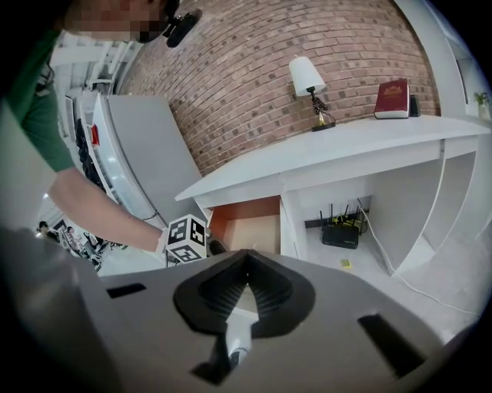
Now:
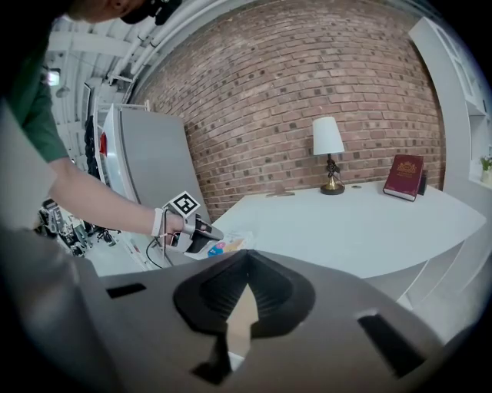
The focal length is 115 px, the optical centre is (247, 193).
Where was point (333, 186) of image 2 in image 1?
[323, 121]
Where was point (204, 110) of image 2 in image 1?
[186, 84]
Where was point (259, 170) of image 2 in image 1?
[248, 126]
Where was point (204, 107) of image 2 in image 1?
[184, 82]
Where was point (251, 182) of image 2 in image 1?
[242, 140]
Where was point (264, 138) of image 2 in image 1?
[246, 94]
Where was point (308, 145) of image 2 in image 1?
[291, 91]
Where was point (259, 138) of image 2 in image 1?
[242, 95]
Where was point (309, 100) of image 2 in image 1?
[283, 51]
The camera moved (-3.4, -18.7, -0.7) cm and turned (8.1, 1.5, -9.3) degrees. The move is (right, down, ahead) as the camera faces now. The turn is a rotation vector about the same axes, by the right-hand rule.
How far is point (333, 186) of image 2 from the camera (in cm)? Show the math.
In image 1: (323, 121)
Lens distortion: too large to triangulate
Depth by eye ≈ 52.6 cm
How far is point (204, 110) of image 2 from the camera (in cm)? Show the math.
In image 1: (186, 84)
Lens distortion: too large to triangulate
Depth by eye ≈ 77.6 cm
